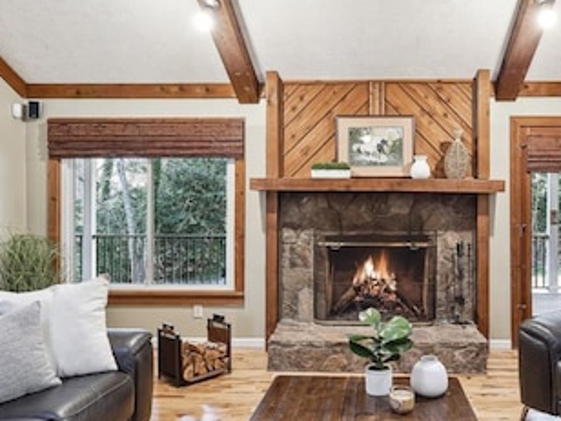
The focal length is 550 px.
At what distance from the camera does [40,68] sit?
5.11m

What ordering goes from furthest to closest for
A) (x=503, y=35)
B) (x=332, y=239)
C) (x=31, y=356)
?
1. (x=332, y=239)
2. (x=503, y=35)
3. (x=31, y=356)

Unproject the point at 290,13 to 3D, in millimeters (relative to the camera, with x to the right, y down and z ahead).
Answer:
(98, -1471, 4129)

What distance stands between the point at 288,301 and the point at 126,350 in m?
2.04

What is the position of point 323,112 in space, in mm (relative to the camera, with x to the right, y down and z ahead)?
(409, -886, 4929)

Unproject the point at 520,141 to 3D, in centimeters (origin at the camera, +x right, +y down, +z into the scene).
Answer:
(215, -62, 462)

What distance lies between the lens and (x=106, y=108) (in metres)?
5.25

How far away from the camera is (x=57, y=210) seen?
5.37m

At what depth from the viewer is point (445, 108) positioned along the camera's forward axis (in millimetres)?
4745

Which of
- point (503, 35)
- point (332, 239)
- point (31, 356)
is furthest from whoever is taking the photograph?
point (332, 239)

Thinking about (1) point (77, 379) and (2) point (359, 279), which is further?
(2) point (359, 279)

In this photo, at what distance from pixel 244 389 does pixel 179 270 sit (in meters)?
1.72

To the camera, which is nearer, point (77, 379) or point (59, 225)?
point (77, 379)

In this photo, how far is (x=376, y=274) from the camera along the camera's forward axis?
4794 mm

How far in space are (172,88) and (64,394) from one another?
124 inches

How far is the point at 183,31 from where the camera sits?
175 inches

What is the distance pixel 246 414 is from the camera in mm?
3521

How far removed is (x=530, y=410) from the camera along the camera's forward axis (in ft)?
10.7

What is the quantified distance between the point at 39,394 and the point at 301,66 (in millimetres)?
3188

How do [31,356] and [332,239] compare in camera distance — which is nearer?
[31,356]

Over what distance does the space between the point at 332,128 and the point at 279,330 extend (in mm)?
1817

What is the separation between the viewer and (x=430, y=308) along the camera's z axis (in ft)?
15.4

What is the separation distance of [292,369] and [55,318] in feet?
6.37
